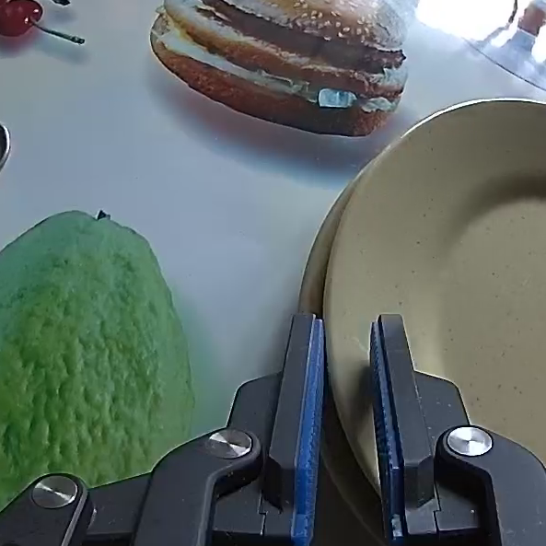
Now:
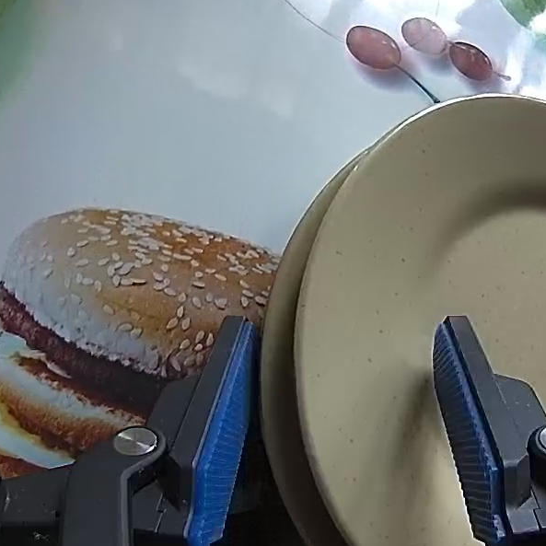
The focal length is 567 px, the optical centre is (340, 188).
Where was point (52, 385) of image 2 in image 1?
[218, 24]
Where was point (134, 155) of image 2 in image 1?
out of view
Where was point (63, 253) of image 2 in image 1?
out of view
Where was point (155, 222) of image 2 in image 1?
out of view
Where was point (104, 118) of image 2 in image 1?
out of view
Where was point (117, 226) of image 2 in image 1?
out of view
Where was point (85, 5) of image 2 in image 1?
out of view
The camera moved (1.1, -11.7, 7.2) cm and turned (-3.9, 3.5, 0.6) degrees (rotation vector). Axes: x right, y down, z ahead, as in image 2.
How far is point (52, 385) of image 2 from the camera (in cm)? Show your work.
Match in image 1: (218, 24)
Lens distortion: too large to triangulate
Depth ≈ 11.3 cm
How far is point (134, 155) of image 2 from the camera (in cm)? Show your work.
Match in image 1: out of view, so can't triangulate
Depth ≈ 14.3 cm
